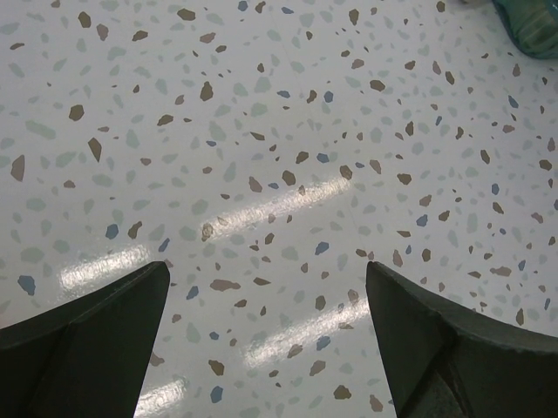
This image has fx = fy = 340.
Please verify whether the lens is less than 20 centimeters from the point at [176, 118].
(A) No
(B) Yes
(A) No
please estimate depth for the point at [268, 241]
(A) 63.2 centimeters
(B) 22.4 centimeters
(C) 37.6 centimeters
(C) 37.6 centimeters
Looking at this photo, would you say the point at [545, 166] is nearer to the camera than the point at [394, 234]?
(A) Yes
(B) No
(B) No
I'd like the distance from the camera to the point at [130, 131].
(A) 60.4 centimeters
(B) 22.4 centimeters
(C) 36.8 centimeters
(C) 36.8 centimeters
is the camera less than 20 centimeters away from the point at [34, 191]
(A) Yes
(B) No
(B) No
I want to know how far the point at [127, 305] is from the camera.
(A) 10.7 centimeters
(B) 5.1 centimeters
(C) 22.7 centimeters
(A) 10.7 centimeters
I'd like to know the distance between the point at [394, 234] and the point at [268, 241].
(A) 15.3 centimeters
(B) 7.8 centimeters
(A) 15.3 centimeters
How distant is the point at [34, 191] from the point at [130, 131]?
(A) 11.2 centimeters
(B) 5.7 centimeters
(A) 11.2 centimeters
